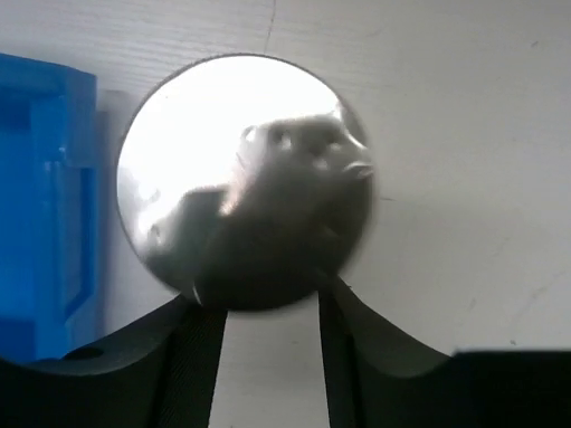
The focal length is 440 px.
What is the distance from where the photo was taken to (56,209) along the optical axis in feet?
0.628

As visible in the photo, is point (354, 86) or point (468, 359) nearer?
point (468, 359)

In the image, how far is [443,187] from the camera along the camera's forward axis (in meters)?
0.249

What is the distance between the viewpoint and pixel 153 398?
0.228 ft

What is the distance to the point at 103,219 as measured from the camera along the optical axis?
245mm

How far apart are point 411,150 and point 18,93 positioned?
0.190 metres

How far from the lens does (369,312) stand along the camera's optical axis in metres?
0.101

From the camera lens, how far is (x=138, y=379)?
0.063 m

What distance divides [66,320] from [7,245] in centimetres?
8.0

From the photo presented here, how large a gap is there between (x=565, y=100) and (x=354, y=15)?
12.8 cm

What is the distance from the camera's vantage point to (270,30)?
0.234 metres

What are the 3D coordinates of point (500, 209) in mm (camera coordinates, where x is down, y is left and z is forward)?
(-3, -125, 251)

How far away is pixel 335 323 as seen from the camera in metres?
0.097

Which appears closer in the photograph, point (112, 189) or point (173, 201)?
point (173, 201)

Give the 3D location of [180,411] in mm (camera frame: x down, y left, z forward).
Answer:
(40, 21, 86)

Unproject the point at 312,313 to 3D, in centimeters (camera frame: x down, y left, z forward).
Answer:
(5.9, -1.6, 25.9)

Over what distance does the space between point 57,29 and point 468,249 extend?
25.7 centimetres

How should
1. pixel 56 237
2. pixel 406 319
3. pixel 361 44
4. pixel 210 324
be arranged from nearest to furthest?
1. pixel 210 324
2. pixel 56 237
3. pixel 361 44
4. pixel 406 319

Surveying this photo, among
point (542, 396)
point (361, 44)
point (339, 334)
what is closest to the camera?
point (542, 396)

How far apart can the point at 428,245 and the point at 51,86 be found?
20.5 centimetres

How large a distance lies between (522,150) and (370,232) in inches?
3.86

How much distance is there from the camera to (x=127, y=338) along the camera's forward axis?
8.5 centimetres

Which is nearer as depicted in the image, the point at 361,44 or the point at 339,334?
the point at 339,334
